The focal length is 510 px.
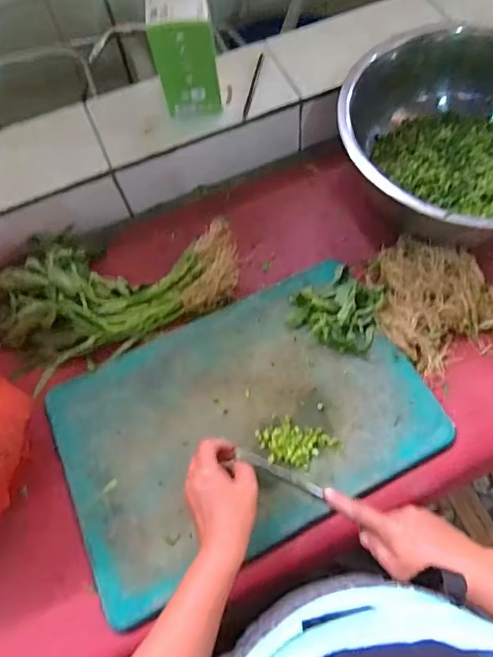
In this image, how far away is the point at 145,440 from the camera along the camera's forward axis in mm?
662

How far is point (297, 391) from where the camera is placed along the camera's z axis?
66.1cm

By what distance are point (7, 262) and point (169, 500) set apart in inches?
16.76

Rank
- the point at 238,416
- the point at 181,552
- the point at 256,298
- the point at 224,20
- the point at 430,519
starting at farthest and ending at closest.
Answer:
the point at 224,20 → the point at 256,298 → the point at 238,416 → the point at 181,552 → the point at 430,519

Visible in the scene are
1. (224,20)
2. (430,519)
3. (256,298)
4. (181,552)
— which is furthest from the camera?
(224,20)

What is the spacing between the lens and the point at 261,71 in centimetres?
77.8

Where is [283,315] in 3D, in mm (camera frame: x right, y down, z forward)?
(52, -19, 696)

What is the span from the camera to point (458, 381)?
65.1 centimetres

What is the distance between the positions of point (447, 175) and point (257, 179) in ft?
0.954

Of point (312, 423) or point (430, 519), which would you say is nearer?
point (430, 519)

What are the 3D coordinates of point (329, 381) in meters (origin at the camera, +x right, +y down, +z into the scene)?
(0.108, 0.067, 0.660)

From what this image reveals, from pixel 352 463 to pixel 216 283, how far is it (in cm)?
29.1

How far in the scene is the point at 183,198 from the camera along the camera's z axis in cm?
81.3

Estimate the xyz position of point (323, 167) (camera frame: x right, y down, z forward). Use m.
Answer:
(0.123, -0.258, 0.787)

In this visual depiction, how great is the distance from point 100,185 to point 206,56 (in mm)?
240

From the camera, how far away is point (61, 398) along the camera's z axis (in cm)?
69.6

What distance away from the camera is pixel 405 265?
2.283 feet

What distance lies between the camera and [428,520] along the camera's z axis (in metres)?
0.515

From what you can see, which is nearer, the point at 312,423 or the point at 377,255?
the point at 312,423

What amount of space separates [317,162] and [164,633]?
647 millimetres

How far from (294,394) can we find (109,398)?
24.3 cm

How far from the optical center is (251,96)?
2.481ft

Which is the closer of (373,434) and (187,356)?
(373,434)
